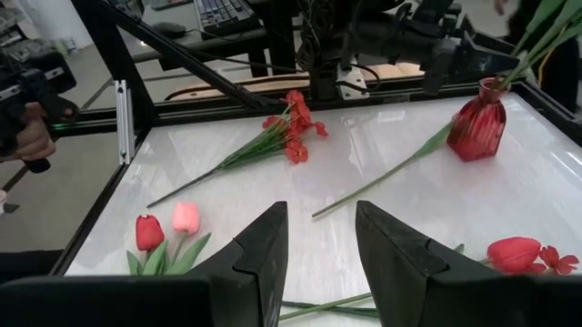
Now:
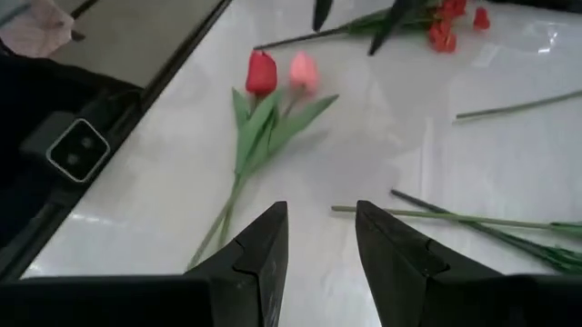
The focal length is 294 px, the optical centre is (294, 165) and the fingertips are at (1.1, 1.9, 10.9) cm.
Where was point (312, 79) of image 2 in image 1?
[194, 221]
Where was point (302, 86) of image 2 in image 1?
[185, 231]
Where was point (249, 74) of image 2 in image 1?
[138, 236]
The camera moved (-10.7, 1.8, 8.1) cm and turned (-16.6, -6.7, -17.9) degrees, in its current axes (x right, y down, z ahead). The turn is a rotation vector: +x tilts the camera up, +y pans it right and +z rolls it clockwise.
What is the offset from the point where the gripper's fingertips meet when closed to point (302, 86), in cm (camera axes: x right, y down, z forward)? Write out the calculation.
Same point in image 1: (185, 231)
Lens distortion: small
With the camera's turn undone = (185, 231) rotated by (16.6, 6.7, 17.9) degrees = (222, 115)
Disparity in x = 222 - 302 = -80 px
Pixels from centre = 222 - 294 = -72 px
Depth = (focal length · move right - pixels from centre · move ahead) / disparity = (294 · (-10.7) - (-72) · 8.1) / (-80) = (-3145.8 - (-583.2)) / (-80) = -2562.6 / (-80) = 32.0 cm
Right of the camera = (x - centre x) · depth / focal length = (302 - 294) · 32.0 / 294 = 0.9 cm
Down from the camera = (y - centre y) · depth / focal length = (86 - 165) · 32.0 / 294 = -8.6 cm
Offset = (right, down, depth) - fingertips = (0.9, -8.6, 32.0) - (1.1, 1.9, 10.9) = (-0.2, -10.5, 21.1) cm
Between the fingers? no
